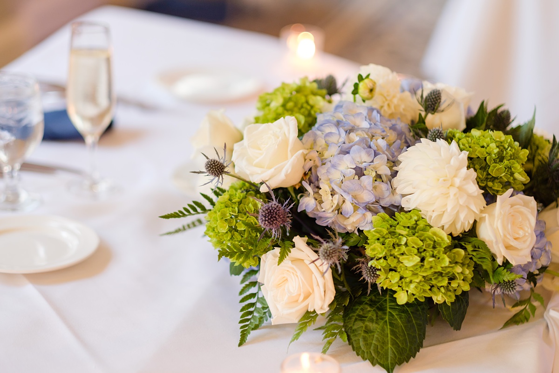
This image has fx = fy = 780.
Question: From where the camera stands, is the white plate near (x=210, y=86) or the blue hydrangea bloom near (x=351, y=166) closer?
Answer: blue hydrangea bloom

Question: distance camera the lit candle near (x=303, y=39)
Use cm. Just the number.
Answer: 133.8

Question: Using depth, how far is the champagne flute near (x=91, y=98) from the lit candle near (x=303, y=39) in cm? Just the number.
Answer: 50.9

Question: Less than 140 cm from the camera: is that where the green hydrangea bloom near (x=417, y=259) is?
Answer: Yes.

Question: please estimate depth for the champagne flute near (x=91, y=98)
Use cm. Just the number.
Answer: 92.9

